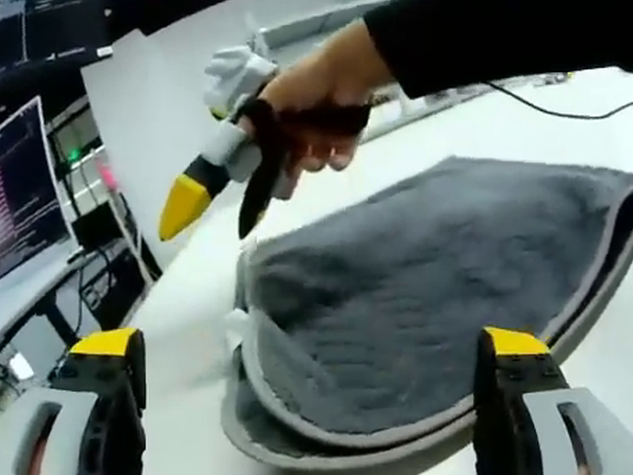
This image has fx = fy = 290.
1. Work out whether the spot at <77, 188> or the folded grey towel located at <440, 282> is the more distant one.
The spot at <77, 188>.
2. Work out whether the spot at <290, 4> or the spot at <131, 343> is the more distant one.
The spot at <290, 4>.
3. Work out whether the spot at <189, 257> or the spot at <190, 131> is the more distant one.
The spot at <190, 131>.
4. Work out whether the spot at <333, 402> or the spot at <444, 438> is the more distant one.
The spot at <333, 402>.
